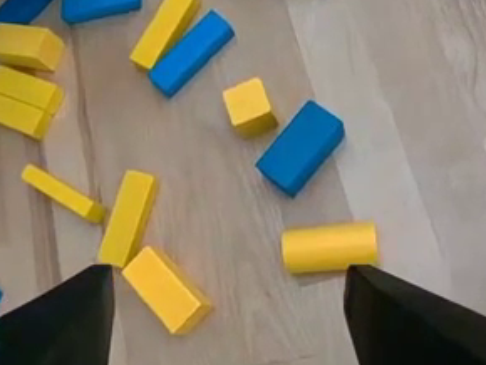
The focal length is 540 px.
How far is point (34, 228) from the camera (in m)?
0.464
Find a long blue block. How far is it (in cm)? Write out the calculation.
Pixel: (203, 41)
Edge pixels: (157, 87), (223, 20)
Size in the image = sqrt((223 - 157)^2 + (87 - 20)^2) = 94 px
Physical size ≈ 7.5 cm
Distance = focal length * physical size / size in the image = 540 * 7.5 / 94 = 43.1 cm
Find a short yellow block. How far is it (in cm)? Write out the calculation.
Pixel: (176, 300)
Edge pixels: (133, 258), (197, 322)
Size in the image = sqrt((197 - 133)^2 + (322 - 258)^2) = 91 px
Physical size ≈ 6.4 cm
Distance = focal length * physical size / size in the image = 540 * 6.4 / 91 = 38.0 cm
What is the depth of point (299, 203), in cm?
39.0
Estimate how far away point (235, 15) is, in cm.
44.6
